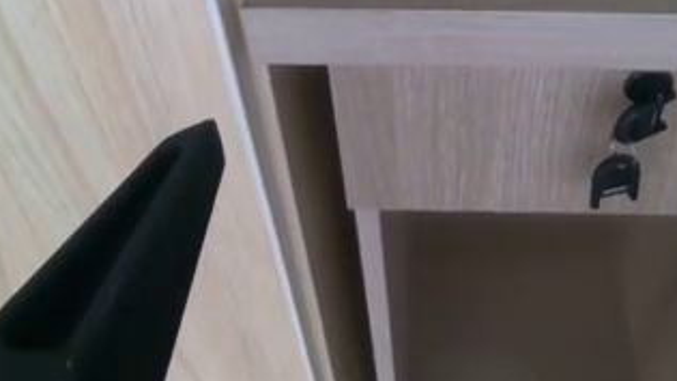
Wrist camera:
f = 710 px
- depth reading for the key at (626, 132): 307 mm
- the key at (626, 132) / pixel (484, 18) distance: 90 mm
- est. distance pixel (572, 151) to pixel (508, 356): 498 mm
- pixel (484, 18) or pixel (508, 356) in front: Pixel (484, 18)
- farther one between pixel (572, 151) and pixel (527, 334): Pixel (527, 334)
